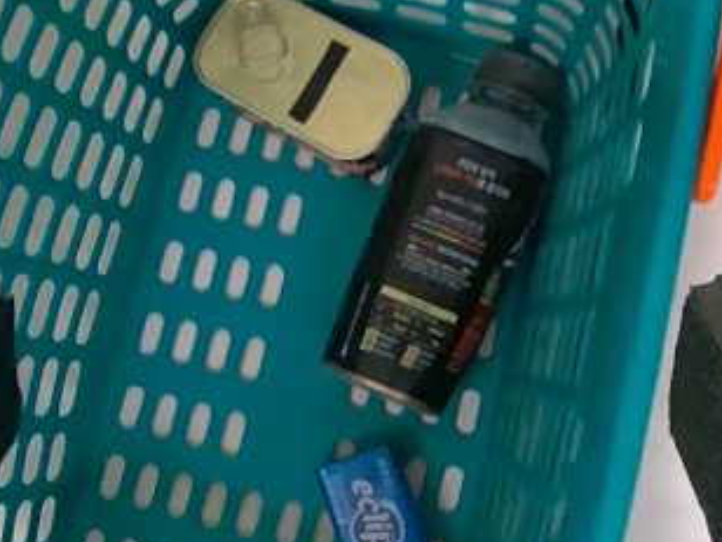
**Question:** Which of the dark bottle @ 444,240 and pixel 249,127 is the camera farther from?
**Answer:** Pixel 249,127

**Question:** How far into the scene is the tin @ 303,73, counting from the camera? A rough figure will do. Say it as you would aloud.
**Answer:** Four hundred twenty-seven millimetres

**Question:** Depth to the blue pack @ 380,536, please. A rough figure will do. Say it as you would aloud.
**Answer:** Four hundred twenty-two millimetres

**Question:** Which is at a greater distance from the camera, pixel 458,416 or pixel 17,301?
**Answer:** Pixel 458,416

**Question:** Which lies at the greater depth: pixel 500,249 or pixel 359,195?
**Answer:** Pixel 359,195

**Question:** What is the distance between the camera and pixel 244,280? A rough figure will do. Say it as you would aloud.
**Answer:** Four hundred seventy millimetres

